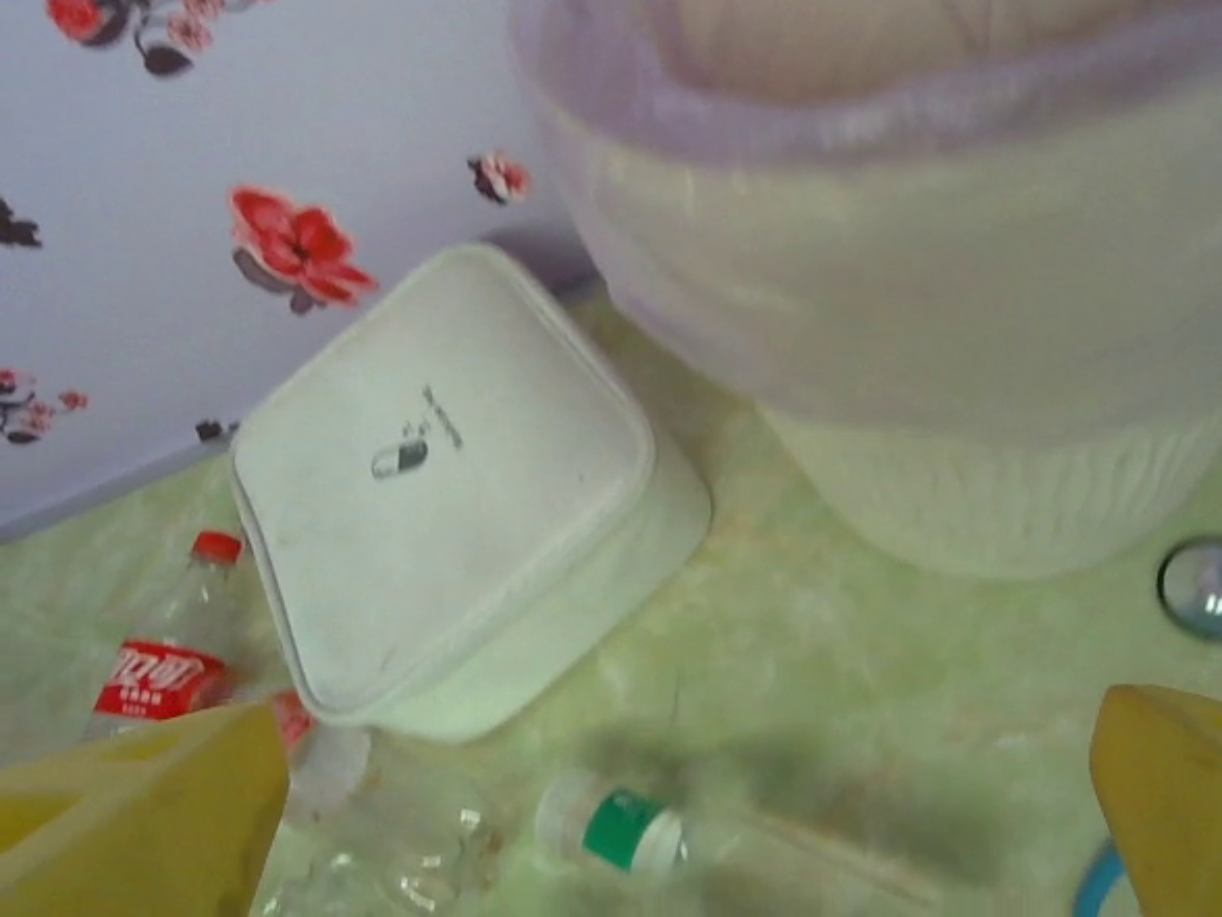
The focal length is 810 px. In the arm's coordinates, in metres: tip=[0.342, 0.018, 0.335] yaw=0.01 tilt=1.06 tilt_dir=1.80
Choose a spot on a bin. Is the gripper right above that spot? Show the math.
Bin: at (936, 335)
Going straight down, the gripper lands at: (967, 891)
Offset right in the image ~ 0.038 m, ignoring height (the point only appears left of the landing spot because of the viewpoint)
Offset up in the image ~ 0.087 m
Image right, in the arm's axes = (cos(yaw), sin(yaw)) = (cos(0.01), sin(0.01)) = (1.000, 0.010)
Image up, in the arm's axes = (-sin(yaw), cos(yaw)) = (-0.010, 1.000)
Move = offset right * image right + offset up * image up = 0.038 * (1.000, 0.010) + 0.087 * (-0.010, 1.000) = (0.037, 0.087) m
Target = tip + move = (0.342, 0.018) + (0.037, 0.087) = (0.379, 0.105) m
Length of the move = sqrt(0.037**2 + 0.087**2) = 0.095 m
Lined up (within 0.02 m)? 0.095 >= 0.02, so no
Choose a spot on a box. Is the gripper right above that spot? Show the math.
Box: at (447, 502)
Going straight down, the gripper lands at: (967, 891)
Offset right in the image ~ -0.221 m
Offset up in the image ~ 0.185 m
Image right, in the arm's axes = (cos(yaw), sin(yaw)) = (cos(0.01), sin(0.01)) = (1.000, 0.010)
Image up, in the arm's axes = (-sin(yaw), cos(yaw)) = (-0.010, 1.000)
Move = offset right * image right + offset up * image up = -0.221 * (1.000, 0.010) + 0.185 * (-0.010, 1.000) = (-0.223, 0.183) m
Target = tip + move = (0.342, 0.018) + (-0.223, 0.183) = (0.119, 0.201) m
Length of the move = sqrt((-0.223)**2 + 0.183**2) = 0.288 m
Lined up (within 0.02 m)? 0.288 >= 0.02, so no
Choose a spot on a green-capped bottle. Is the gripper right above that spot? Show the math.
Green-capped bottle: at (624, 828)
Going straight down, the gripper lands at: (967, 891)
Offset right in the image ~ -0.138 m
Offset up in the image ~ 0.027 m
Image right, in the arm's axes = (cos(yaw), sin(yaw)) = (cos(0.01), sin(0.01)) = (1.000, 0.010)
Image up, in the arm's axes = (-sin(yaw), cos(yaw)) = (-0.010, 1.000)
Move = offset right * image right + offset up * image up = -0.138 * (1.000, 0.010) + 0.027 * (-0.010, 1.000) = (-0.138, 0.026) m
Target = tip + move = (0.342, 0.018) + (-0.138, 0.026) = (0.204, 0.044) m
Length of the move = sqrt((-0.138)**2 + 0.026**2) = 0.140 m
Lined up (within 0.02 m)? 0.140 >= 0.02, so no
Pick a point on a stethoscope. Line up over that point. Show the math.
Stethoscope: at (1216, 589)
Going straight down, the gripper lands at: (967, 891)
Offset right in the image ~ 0.131 m
Offset up in the image ~ 0.111 m
Image right, in the arm's axes = (cos(yaw), sin(yaw)) = (cos(0.01), sin(0.01)) = (1.000, 0.010)
Image up, in the arm's axes = (-sin(yaw), cos(yaw)) = (-0.010, 1.000)
Move = offset right * image right + offset up * image up = 0.131 * (1.000, 0.010) + 0.111 * (-0.010, 1.000) = (0.130, 0.112) m
Target = tip + move = (0.342, 0.018) + (0.130, 0.112) = (0.472, 0.130) m
Length of the move = sqrt(0.130**2 + 0.112**2) = 0.172 m
Already lined up (within 0.02 m)? 0.172 >= 0.02, so no
